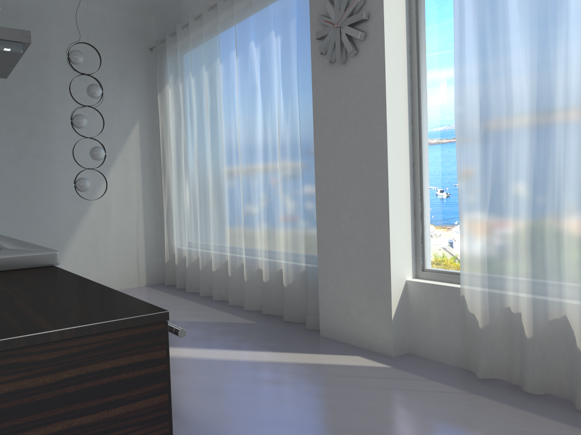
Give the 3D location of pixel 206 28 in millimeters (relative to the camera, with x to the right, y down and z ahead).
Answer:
(-879, -1974, 5249)

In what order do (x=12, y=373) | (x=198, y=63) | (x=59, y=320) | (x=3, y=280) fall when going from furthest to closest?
(x=198, y=63), (x=3, y=280), (x=59, y=320), (x=12, y=373)

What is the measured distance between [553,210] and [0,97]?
5.57 metres

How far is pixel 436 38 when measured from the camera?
3.26m

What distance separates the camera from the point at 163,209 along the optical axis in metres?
6.48

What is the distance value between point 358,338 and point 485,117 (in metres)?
1.74

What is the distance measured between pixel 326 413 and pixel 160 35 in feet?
18.0

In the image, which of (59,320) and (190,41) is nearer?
(59,320)

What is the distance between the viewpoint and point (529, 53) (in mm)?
2545

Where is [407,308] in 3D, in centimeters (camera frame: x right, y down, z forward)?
(79, 62, 341)

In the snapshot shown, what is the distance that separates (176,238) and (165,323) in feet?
17.0

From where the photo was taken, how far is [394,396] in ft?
8.85

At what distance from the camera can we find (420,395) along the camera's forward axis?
2699 millimetres

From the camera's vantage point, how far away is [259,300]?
4797 mm

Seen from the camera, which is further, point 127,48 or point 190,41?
point 127,48

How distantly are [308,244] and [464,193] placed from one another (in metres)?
1.45

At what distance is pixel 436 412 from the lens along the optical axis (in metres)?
2.48

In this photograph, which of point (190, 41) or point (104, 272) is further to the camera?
point (104, 272)

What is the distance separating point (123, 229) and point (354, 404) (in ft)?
14.9

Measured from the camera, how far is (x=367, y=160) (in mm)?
3427

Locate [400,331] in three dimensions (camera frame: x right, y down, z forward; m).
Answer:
(0.74, 0.77, 3.37)

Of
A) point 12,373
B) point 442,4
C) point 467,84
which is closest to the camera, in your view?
point 12,373

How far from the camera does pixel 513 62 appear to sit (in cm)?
266
